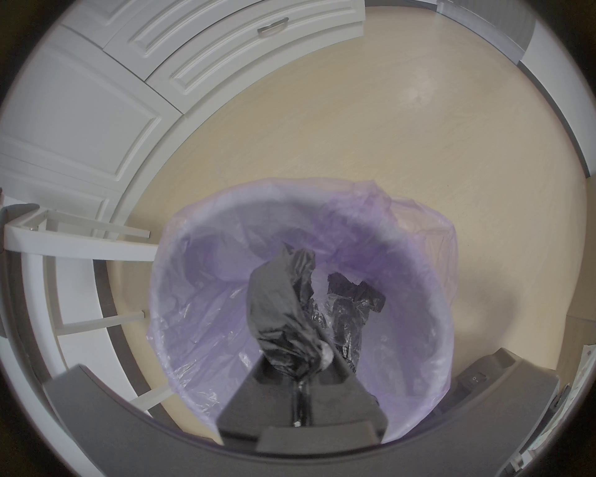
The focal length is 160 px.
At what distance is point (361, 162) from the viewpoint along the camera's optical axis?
315mm

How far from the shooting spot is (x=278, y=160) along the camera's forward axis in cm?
36.4

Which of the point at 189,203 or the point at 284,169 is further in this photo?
the point at 189,203

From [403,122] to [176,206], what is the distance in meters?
0.690

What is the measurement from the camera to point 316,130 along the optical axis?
13.72 inches

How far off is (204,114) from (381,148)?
59.1 centimetres

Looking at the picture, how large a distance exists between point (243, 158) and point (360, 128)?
30.7cm

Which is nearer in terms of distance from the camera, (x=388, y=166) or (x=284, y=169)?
(x=388, y=166)

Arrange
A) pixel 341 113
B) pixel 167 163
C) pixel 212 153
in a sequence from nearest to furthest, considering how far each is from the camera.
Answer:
pixel 341 113, pixel 212 153, pixel 167 163

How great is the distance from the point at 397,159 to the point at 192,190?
22.02 inches

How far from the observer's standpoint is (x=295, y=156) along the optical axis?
0.354 metres

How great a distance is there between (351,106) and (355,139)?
112 mm

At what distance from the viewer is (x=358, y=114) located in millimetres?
326

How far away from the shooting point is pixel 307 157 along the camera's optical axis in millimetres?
346

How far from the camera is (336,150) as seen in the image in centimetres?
33.1

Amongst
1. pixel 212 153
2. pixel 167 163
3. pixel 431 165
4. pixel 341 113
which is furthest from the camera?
pixel 167 163

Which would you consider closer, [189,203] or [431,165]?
[431,165]

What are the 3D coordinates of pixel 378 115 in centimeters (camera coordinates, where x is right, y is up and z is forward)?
(20.0, 30.7, 31.3)

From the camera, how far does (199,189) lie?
1.381 feet

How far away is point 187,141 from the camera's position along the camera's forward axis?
473 mm

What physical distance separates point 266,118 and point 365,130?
0.273m

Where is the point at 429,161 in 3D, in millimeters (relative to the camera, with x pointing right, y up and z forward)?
(294, 172, 276)

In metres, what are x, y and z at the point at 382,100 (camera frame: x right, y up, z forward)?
(0.225, 0.366, 0.313)
